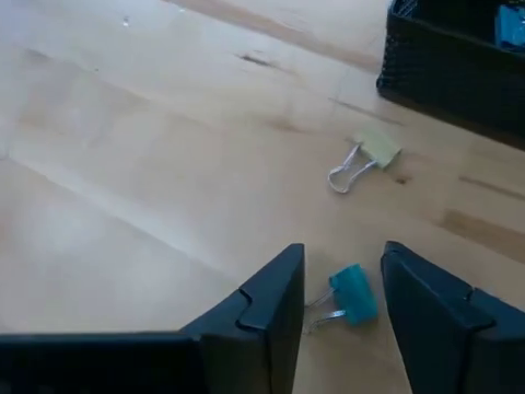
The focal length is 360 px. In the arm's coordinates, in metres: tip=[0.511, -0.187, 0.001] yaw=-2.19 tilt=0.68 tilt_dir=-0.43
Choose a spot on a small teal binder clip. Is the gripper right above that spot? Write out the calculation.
Small teal binder clip: at (352, 296)
Spot straight below the gripper: (350, 259)
Gap right in the image: about 0.001 m
Gap up in the image: about -0.012 m
Image right, in the arm's axes = (cos(yaw), sin(yaw)) = (cos(-2.19), sin(-2.19)) = (-0.580, -0.814)
Image up, in the arm's axes = (-sin(yaw), cos(yaw)) = (0.814, -0.580)
Move = gap right * image right + gap up * image up = 0.001 * (-0.580, -0.814) + (-0.012) * (0.814, -0.580) = (-0.010, 0.006) m
New position = tip + move = (0.511, -0.187) + (-0.010, 0.006) = (0.501, -0.181) m
Distance to move = sqrt((-0.010)^2 + 0.006^2) = 0.012 m
Lined up (within 0.02 m)? 0.012 < 0.02, so yes
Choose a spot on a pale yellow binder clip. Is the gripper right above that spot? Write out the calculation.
Pale yellow binder clip: at (365, 159)
Spot straight below the gripper: (350, 259)
Gap right in the image: about 0.006 m
Gap up in the image: about 0.033 m
Image right, in the arm's axes = (cos(yaw), sin(yaw)) = (cos(-2.19), sin(-2.19)) = (-0.580, -0.814)
Image up, in the arm's axes = (-sin(yaw), cos(yaw)) = (0.814, -0.580)
Move = gap right * image right + gap up * image up = 0.006 * (-0.580, -0.814) + 0.033 * (0.814, -0.580) = (0.023, -0.024) m
New position = tip + move = (0.511, -0.187) + (0.023, -0.024) = (0.534, -0.211) m
Distance to move = sqrt(0.023^2 + (-0.024)^2) = 0.033 m
Lined up (within 0.02 m)? 0.033 >= 0.02, so no
